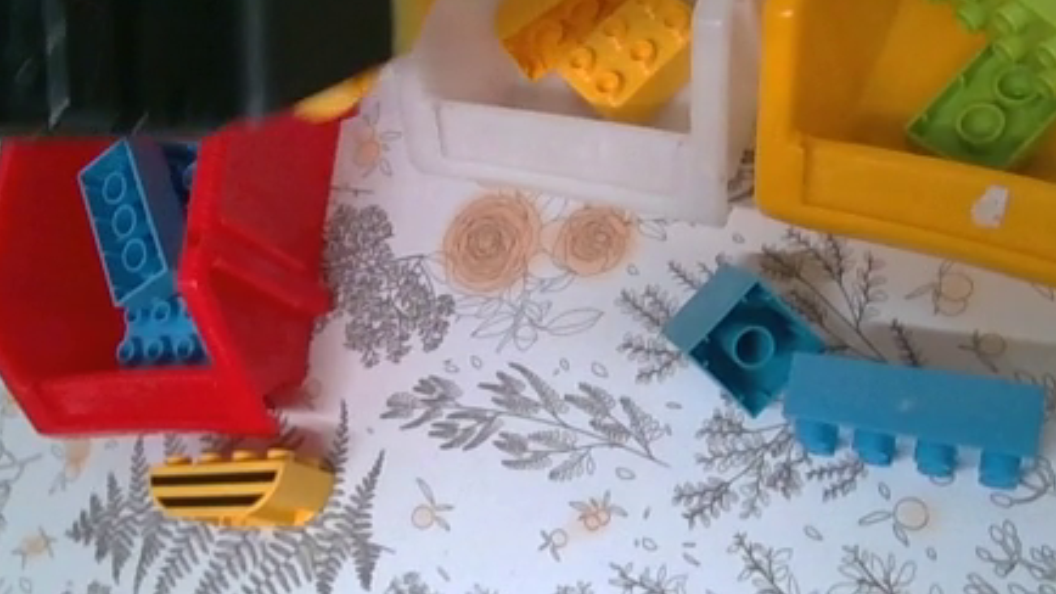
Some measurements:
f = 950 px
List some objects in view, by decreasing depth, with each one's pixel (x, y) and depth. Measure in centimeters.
- blue toy brick: [164, 332]; 38.7 cm
- blue toy brick: [130, 193]; 38.4 cm
- yellow toy brick: [244, 488]; 33.5 cm
- blue toy brick: [736, 329]; 28.5 cm
- blue toy brick: [942, 412]; 24.6 cm

